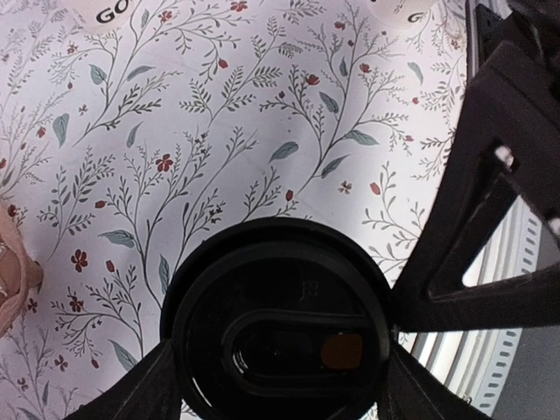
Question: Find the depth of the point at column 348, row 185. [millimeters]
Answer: 230 mm

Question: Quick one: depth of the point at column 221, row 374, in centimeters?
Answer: 8.6 cm

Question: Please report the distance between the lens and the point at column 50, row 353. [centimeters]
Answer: 18.0 cm

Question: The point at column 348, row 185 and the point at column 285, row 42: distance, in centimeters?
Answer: 14.6 cm

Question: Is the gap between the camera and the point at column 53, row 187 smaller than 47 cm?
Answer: yes

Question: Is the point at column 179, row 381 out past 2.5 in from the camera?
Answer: yes

